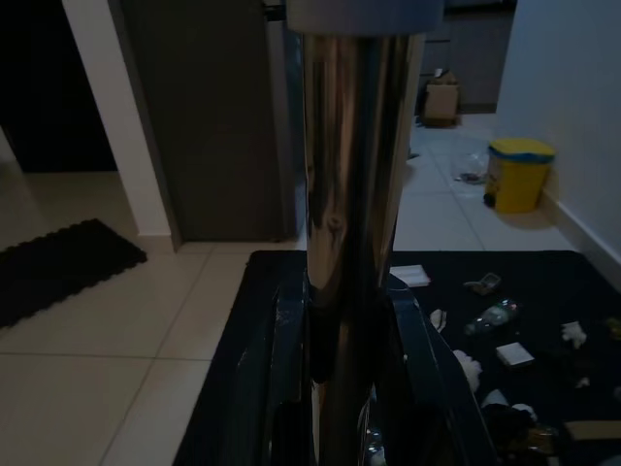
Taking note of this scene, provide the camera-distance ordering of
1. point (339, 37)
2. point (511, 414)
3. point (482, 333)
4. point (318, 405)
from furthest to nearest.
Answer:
point (482, 333)
point (511, 414)
point (318, 405)
point (339, 37)

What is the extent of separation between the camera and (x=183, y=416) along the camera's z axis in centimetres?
92.8

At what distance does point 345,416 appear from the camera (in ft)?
0.320

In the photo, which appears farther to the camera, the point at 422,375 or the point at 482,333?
the point at 482,333

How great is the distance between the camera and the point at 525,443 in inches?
29.73

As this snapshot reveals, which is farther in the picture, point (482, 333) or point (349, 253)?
point (482, 333)

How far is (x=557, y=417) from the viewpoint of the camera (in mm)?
885

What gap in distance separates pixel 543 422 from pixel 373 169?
1.049 metres

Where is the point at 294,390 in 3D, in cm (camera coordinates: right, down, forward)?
(-0.4, 2.7, 6.5)

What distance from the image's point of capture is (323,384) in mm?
94

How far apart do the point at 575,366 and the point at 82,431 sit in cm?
119.2

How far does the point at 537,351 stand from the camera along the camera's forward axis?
40.86 inches

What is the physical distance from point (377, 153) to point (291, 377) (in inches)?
1.60

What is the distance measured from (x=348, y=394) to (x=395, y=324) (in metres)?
0.026

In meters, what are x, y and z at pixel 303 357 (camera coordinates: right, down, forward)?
(-0.002, 0.023, 0.072)

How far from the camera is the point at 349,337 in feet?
0.273

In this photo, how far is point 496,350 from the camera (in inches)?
40.67

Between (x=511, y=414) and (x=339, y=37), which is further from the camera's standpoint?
(x=511, y=414)

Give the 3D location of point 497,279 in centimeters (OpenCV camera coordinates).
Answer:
(58.5, 15.4, 127.0)

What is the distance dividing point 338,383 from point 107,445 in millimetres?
1024

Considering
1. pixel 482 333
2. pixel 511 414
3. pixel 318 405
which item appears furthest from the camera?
pixel 482 333

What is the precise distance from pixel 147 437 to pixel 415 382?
1020mm

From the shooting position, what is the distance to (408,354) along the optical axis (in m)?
0.070
